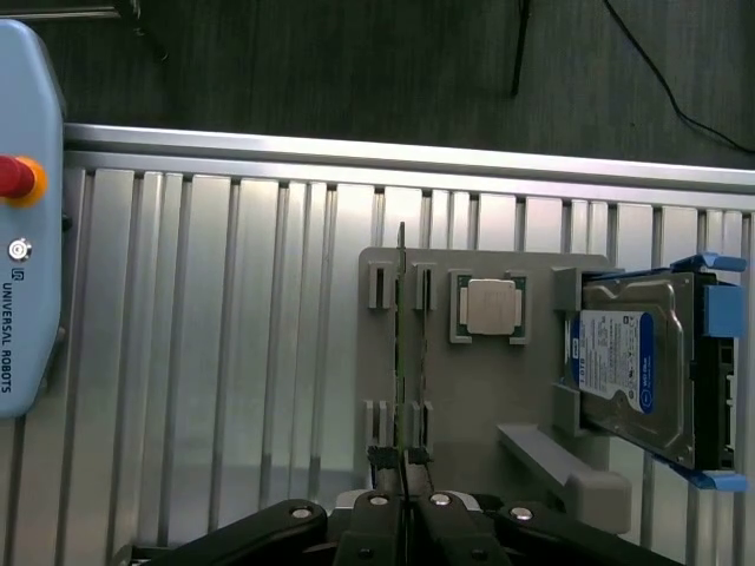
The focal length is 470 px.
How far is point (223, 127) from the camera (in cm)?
121.2
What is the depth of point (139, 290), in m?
0.376
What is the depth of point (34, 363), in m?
0.333
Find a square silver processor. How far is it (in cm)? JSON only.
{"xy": [491, 313], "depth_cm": 36.4}
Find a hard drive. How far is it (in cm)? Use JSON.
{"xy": [651, 356], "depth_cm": 26.2}
